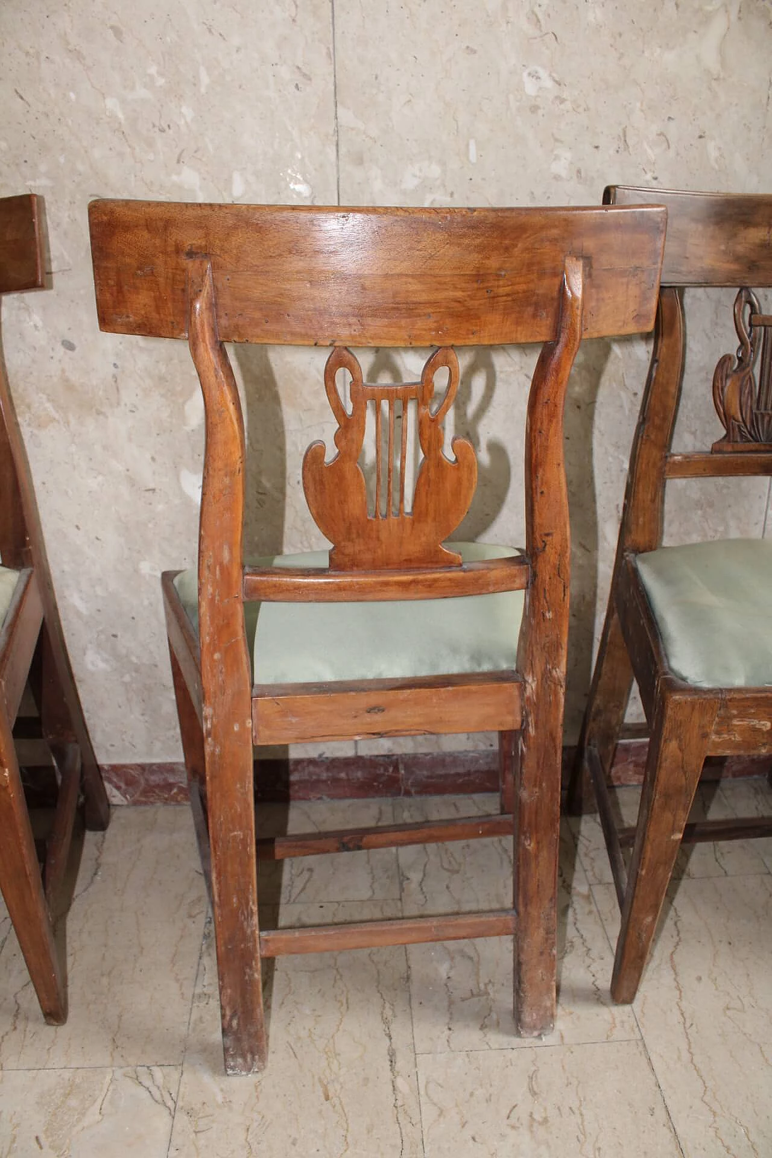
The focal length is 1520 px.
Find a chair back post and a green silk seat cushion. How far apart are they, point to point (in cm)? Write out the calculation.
Chair back post: at (222, 657), depth ≈ 157.3 cm
Green silk seat cushion: at (376, 630), depth ≈ 168.6 cm
Gap across the image ≈ 16.1 cm
Depth gap = 168.6 − 157.3 = 11.3 cm
Straight-line distance = √(gap across the image² + depth gap²) = √(16.1² + 11.3²) = 19.7 cm
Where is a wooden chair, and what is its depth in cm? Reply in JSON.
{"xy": [389, 549], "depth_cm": 151.9}
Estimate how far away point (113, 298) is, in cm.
144.7
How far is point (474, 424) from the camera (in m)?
2.020
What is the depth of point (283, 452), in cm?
201.7
